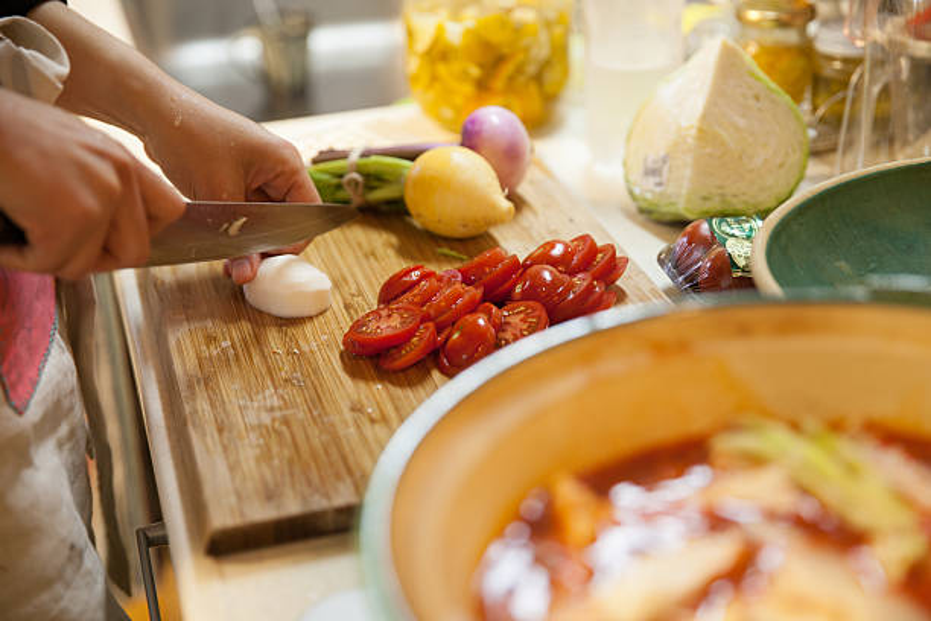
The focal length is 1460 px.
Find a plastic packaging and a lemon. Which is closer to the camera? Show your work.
Plastic packaging: at (712, 254), depth ~ 97.4 cm
Lemon: at (455, 194), depth ~ 108.2 cm
Comparison: 97.4 < 108.2
Answer: plastic packaging
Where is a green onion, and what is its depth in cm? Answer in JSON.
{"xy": [373, 181], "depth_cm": 114.0}
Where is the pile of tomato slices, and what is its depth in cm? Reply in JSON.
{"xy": [486, 305], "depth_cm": 96.0}
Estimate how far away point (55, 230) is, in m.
0.784
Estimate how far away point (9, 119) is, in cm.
76.8
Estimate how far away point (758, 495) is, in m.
0.685
